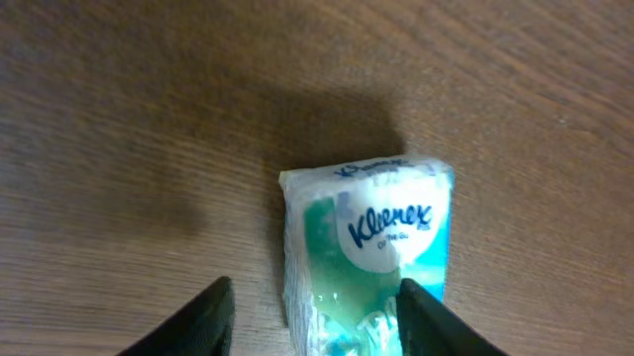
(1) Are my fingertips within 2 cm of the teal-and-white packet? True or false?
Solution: false
